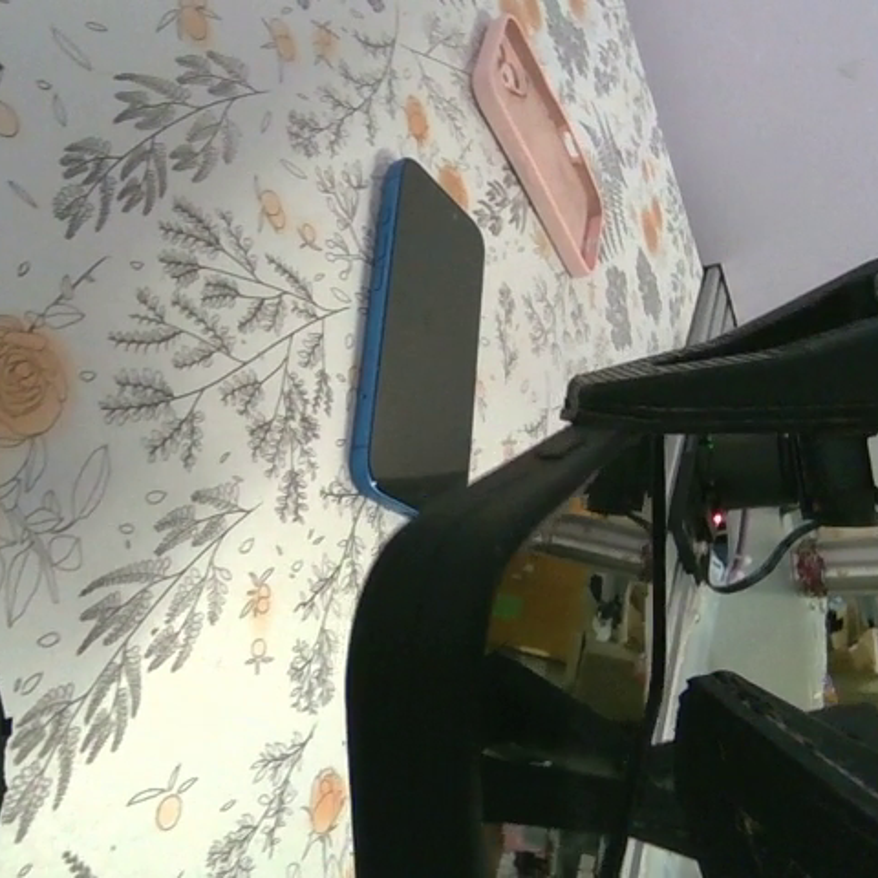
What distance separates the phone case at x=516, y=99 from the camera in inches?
18 in
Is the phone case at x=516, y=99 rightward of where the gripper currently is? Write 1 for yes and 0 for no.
1
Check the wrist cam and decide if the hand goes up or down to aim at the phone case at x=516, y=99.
up
